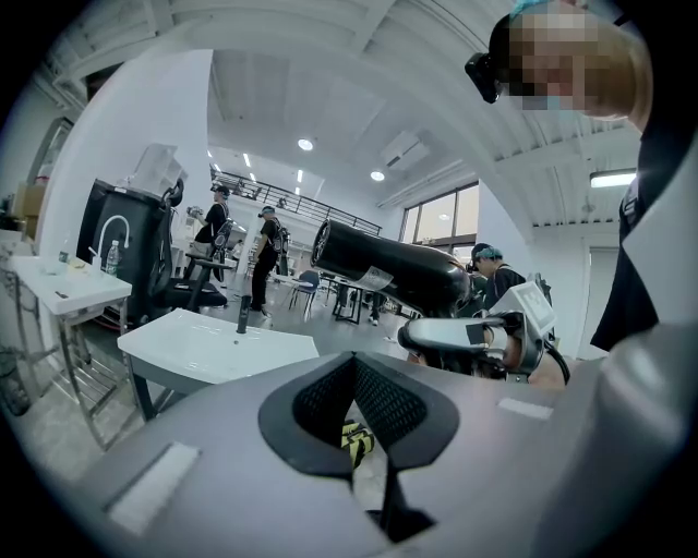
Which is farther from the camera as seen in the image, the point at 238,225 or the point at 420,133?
the point at 238,225

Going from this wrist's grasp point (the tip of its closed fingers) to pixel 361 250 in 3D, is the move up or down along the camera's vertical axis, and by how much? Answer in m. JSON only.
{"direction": "up", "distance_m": 0.075}

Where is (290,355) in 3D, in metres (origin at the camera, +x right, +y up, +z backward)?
(-0.252, -0.342, -0.626)

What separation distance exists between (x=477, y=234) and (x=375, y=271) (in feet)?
14.017

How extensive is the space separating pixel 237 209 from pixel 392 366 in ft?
22.270

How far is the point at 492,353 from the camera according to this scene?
0.126 metres

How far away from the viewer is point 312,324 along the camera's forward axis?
263.2 centimetres

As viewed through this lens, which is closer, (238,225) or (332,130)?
(332,130)

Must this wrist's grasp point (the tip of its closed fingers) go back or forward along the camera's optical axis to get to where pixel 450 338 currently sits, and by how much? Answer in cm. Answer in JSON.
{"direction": "forward", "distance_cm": 2.7}

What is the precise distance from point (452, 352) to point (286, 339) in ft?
2.503

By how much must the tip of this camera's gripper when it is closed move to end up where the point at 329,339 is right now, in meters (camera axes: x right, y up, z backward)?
(-0.304, -0.864, -2.107)

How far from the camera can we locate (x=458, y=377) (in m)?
0.066

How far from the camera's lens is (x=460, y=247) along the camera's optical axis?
13.104ft

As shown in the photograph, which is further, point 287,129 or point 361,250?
point 287,129

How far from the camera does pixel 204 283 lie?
34.55 inches

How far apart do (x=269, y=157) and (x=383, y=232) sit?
520.0 cm

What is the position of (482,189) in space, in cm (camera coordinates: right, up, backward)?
(320.2, 208.5, -311.0)

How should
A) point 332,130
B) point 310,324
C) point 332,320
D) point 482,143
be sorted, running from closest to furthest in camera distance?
point 482,143 < point 310,324 < point 332,320 < point 332,130

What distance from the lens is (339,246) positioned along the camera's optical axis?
0.137 meters

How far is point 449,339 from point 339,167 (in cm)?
640.0

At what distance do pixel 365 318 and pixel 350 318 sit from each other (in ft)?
2.018

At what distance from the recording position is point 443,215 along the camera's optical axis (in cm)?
467.6

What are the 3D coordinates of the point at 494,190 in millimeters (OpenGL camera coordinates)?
(1757, 1035, -1502)

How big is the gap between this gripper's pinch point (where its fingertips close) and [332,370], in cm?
3.3

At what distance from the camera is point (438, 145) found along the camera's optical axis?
342.4cm

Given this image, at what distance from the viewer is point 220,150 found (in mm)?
4139

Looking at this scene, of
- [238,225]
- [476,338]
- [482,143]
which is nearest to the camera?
[476,338]
